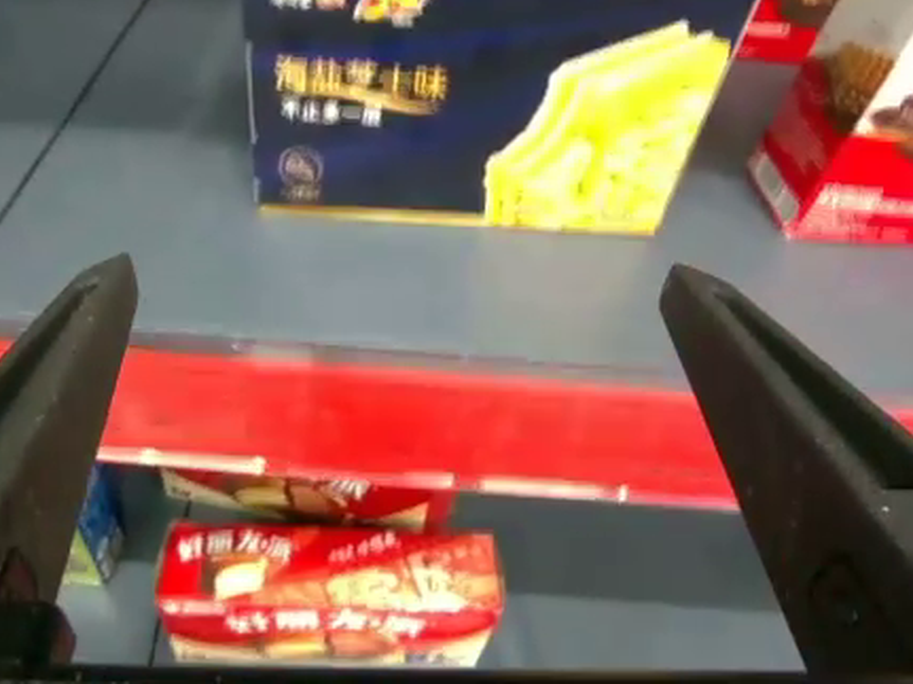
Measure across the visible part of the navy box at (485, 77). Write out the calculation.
Actual span ≈ 15.8 cm
Opposite edges: (251, 77), (721, 77)
Apparent span = 721 − 251 = 470 px
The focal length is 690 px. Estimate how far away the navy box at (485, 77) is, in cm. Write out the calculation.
Depth = focal length × actual span ÷ apparent span = 690 × 15.8 ÷ 470 = 23.2 cm
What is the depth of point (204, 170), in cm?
30.1
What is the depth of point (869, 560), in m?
0.074
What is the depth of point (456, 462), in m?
0.239
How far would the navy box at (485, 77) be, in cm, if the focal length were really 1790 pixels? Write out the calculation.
Depth = focal length × actual span ÷ apparent span = 1790 × 15.8 ÷ 470 = 60.2 cm
